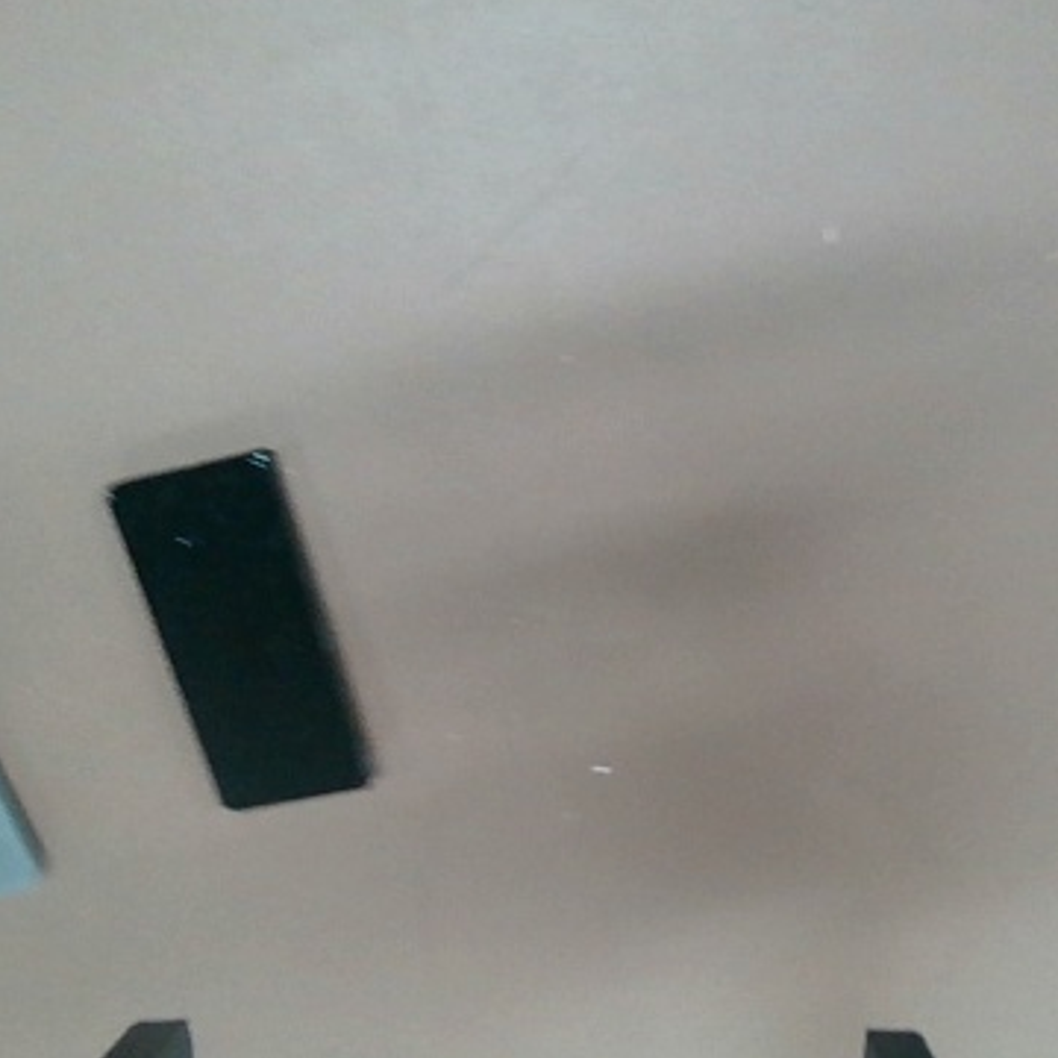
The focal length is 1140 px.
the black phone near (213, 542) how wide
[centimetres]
7.3
